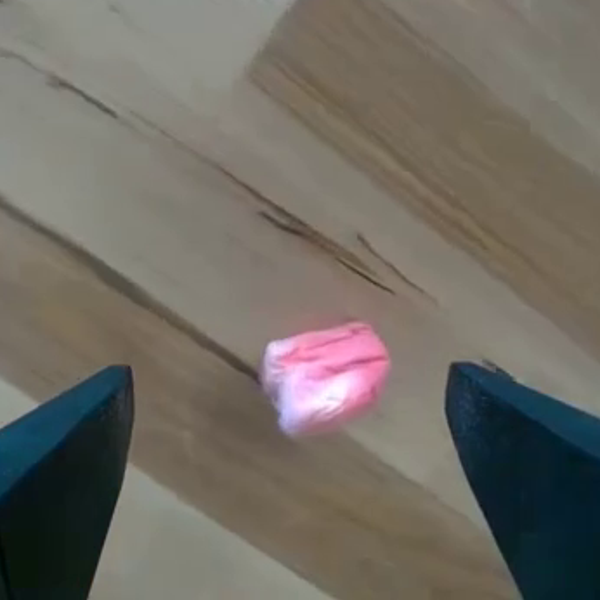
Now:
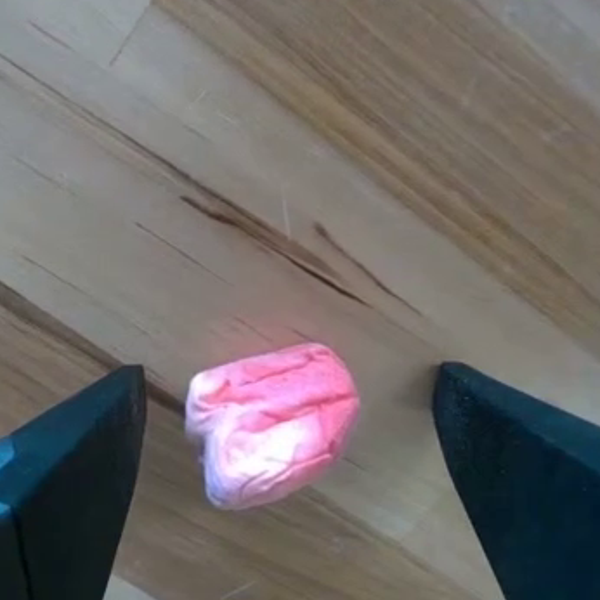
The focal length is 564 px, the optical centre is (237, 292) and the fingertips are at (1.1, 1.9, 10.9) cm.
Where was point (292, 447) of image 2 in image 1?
[345, 390]
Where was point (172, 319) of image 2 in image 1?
[251, 303]
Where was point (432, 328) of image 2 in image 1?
[446, 312]
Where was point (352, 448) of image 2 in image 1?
[386, 395]
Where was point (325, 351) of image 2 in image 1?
[365, 327]
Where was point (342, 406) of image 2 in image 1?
[380, 364]
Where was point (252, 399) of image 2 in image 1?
[315, 359]
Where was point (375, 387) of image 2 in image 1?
[402, 357]
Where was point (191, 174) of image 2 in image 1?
[266, 196]
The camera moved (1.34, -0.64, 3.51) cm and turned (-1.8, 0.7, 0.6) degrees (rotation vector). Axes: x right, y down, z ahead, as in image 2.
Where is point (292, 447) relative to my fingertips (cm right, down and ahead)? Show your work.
In image 1: (345, 390)
Lens distortion: small
Corrected for the turn = (345, 390) rotated by (1.8, -0.7, -0.6) degrees = (338, 371)
Disparity in y = 371 - 447 = -76 px
Pixels from centre = 371 - 292 = 79 px
Depth = (focal length * move down - pixels from centre * move ahead) / disparity = (564 * (-0.64) - 79 * 3.51) / (-76) = (-360.96 - 277.29) / (-76) = -638.25 / (-76) = 8.4 cm
Right of the camera = (x - centre x) * depth / focal length = (292 - 237) * 8.4 / 564 = 0.8 cm
Down from the camera = (y - centre y) * depth / focal length = (447 - 292) * 8.4 / 564 = 2.3 cm
Offset = (right, down, depth) - fingertips = (0.8, 2.3, 8.4) - (1.1, 1.9, 10.9) = (-0.3, 0.4, -2.5) cm
Between the fingers? maybe
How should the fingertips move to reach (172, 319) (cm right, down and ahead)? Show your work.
In image 1: (251, 303)
Lens distortion: small
Corrected for the turn = (251, 303) rotated by (1.8, -0.7, -0.6) degrees = (244, 285)
Disparity in x = 244 - 172 = 72 px
Pixels from centre = 244 - 237 = 7 px
Depth = (focal length * move right - pixels from centre * move ahead) / disparity = (564 * 1.34 - 7 * 3.51) / 72 = (755.76 - 24.57) / 72 = 731.19 / 72 = 10.2 cm
Right of the camera = (x - centre x) * depth / focal length = (172 - 237) * 10.2 / 564 = -1.2 cm
Down from the camera = (y - centre y) * depth / focal length = (319 - 292) * 10.2 / 564 = 0.5 cm
Offset = (right, down, depth) - fingertips = (-1.2, 0.5, 10.2) - (1.1, 1.9, 10.9) = (-2.3, -1.4, -0.7) cm
Between the fingers? maybe
